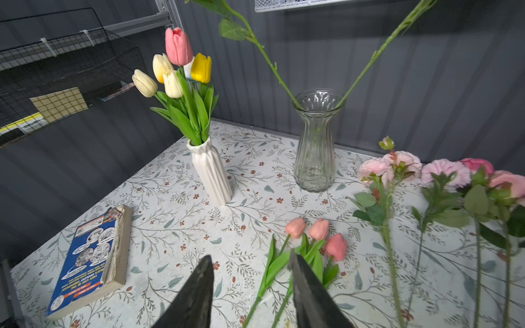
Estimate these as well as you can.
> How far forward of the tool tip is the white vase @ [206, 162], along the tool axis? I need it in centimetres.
28.7 cm forward.
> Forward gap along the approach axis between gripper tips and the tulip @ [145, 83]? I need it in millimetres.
Something like 282 mm.
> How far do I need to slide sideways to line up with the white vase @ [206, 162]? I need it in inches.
It's 4.1 in left.
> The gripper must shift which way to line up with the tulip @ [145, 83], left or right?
Going by the photo, left.
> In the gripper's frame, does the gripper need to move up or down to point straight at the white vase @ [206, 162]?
Move the gripper down.
